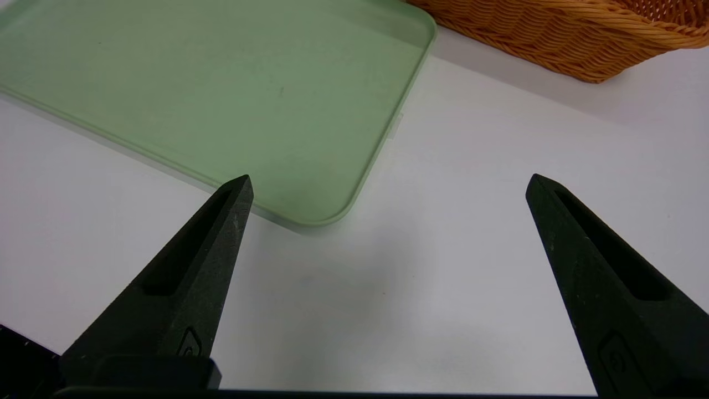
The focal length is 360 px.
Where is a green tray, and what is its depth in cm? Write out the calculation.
Location: (221, 83)
Endpoints: (49, 112), (399, 112)
Apparent size = 399 - 49 = 350 px
Actual size ≈ 30.0 cm
Depth = focal length · actual size / apparent size = 360 · 30.0 / 350 = 30.9 cm
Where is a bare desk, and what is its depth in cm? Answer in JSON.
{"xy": [443, 266], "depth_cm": 27.2}
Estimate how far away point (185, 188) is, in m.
0.285
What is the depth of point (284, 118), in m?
0.317
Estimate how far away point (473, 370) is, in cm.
24.3
